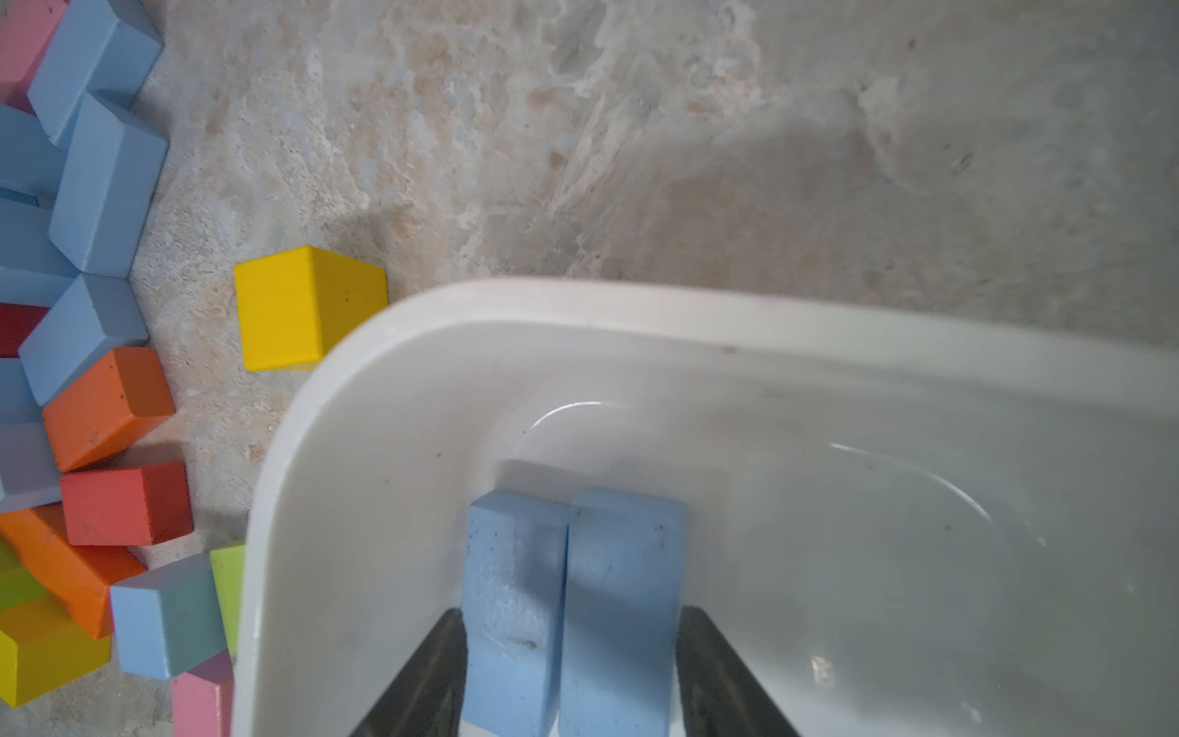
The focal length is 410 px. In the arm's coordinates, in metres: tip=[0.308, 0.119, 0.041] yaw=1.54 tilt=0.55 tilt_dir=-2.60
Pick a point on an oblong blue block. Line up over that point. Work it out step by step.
Oblong blue block: at (92, 320)
Spot straight below the gripper: (579, 618)
Gap right in the image ≈ -0.215 m
Gap up in the image ≈ 0.075 m
Image right, in the arm's axes = (cos(yaw), sin(yaw)) = (cos(1.54), sin(1.54)) = (0.031, 1.000)
Image up, in the arm's axes = (-sin(yaw), cos(yaw)) = (-1.000, 0.031)
Move = gap right × image right + gap up × image up = -0.215 × (0.031, 1.000) + 0.075 × (-1.000, 0.031) = (-0.082, -0.213) m
New position = tip + move = (0.308, 0.119) + (-0.082, -0.213) = (0.226, -0.094) m
Distance to move = √((-0.082)² + (-0.213)²) = 0.228 m
Lined up to begin with (within 0.02 m)? 0.228 ≥ 0.02, so no
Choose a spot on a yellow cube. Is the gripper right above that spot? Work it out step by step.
Yellow cube: at (309, 293)
Spot straight below the gripper: (579, 618)
Gap right in the image ≈ -0.077 m
Gap up in the image ≈ 0.075 m
Image right, in the arm's axes = (cos(yaw), sin(yaw)) = (cos(1.54), sin(1.54)) = (0.031, 1.000)
Image up, in the arm's axes = (-sin(yaw), cos(yaw)) = (-1.000, 0.031)
Move = gap right × image right + gap up × image up = -0.077 × (0.031, 1.000) + 0.075 × (-1.000, 0.031) = (-0.077, -0.075) m
New position = tip + move = (0.308, 0.119) + (-0.077, -0.075) = (0.231, 0.044) m
Distance to move = √((-0.077)² + (-0.075)²) = 0.107 m
Lined up (within 0.02 m)? 0.107 ≥ 0.02, so no
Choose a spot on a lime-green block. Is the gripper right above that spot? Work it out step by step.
Lime-green block: at (227, 559)
Spot straight below the gripper: (579, 618)
Gap right in the image ≈ -0.141 m
Gap up in the image ≈ -0.010 m, after correcting for the viewing angle (in raw pixels, the point is above the landing spot)
Image right, in the arm's axes = (cos(yaw), sin(yaw)) = (cos(1.54), sin(1.54)) = (0.031, 1.000)
Image up, in the arm's axes = (-sin(yaw), cos(yaw)) = (-1.000, 0.031)
Move = gap right × image right + gap up × image up = -0.141 × (0.031, 1.000) + (-0.010) × (-1.000, 0.031) = (0.006, -0.141) m
New position = tip + move = (0.308, 0.119) + (0.006, -0.141) = (0.314, -0.022) m
Distance to move = √(0.006² + (-0.141)²) = 0.141 m
Lined up (within 0.02 m)? 0.141 ≥ 0.02, so no
